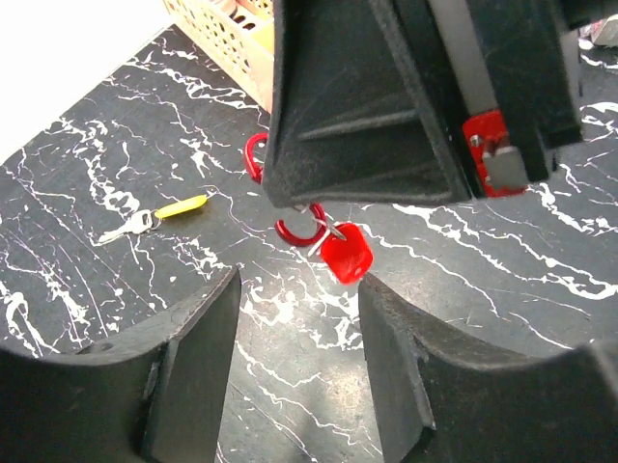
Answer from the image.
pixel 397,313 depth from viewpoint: 100 millimeters
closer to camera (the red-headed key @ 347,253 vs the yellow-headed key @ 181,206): The red-headed key
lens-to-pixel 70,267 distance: 342 millimeters
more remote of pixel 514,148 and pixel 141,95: Pixel 141,95
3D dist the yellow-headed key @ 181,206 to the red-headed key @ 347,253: 221 millimeters
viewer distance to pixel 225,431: 254 millimeters
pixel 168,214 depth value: 340 millimeters
